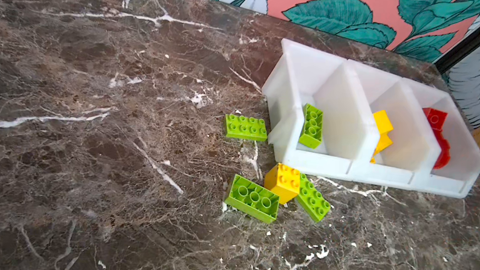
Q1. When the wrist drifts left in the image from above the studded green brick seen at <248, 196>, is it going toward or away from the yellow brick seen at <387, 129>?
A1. away from

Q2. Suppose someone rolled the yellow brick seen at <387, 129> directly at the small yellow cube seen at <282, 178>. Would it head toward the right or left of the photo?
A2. left

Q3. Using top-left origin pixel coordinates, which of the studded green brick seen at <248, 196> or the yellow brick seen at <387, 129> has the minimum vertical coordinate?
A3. the yellow brick

